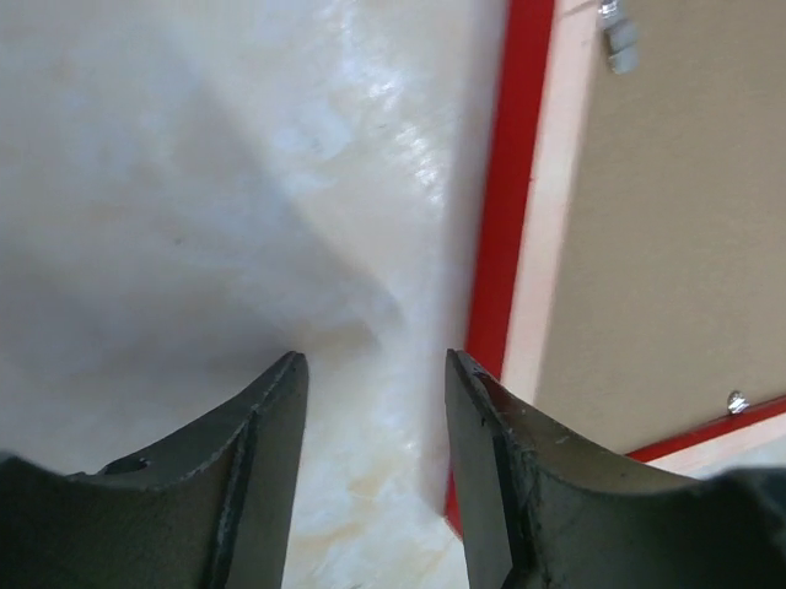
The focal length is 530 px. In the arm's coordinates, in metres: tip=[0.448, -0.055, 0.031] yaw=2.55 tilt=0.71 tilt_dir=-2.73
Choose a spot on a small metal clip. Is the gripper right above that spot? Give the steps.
Small metal clip: at (619, 27)
Spot straight below the gripper: (355, 346)
Offset right in the image ~ 0.078 m
Offset up in the image ~ 0.092 m
Image right, in the arm's axes = (cos(yaw), sin(yaw)) = (cos(2.55), sin(2.55)) = (-0.830, 0.558)
Image up, in the arm's axes = (-sin(yaw), cos(yaw)) = (-0.558, -0.830)
Move = offset right * image right + offset up * image up = 0.078 * (-0.830, 0.558) + 0.092 * (-0.558, -0.830) = (-0.116, -0.033) m
Goal = tip + move = (0.448, -0.055) + (-0.116, -0.033) = (0.332, -0.088) m
Length of the move = sqrt((-0.116)**2 + (-0.033)**2) = 0.121 m
Lined up (within 0.02 m)? 0.121 >= 0.02, so no
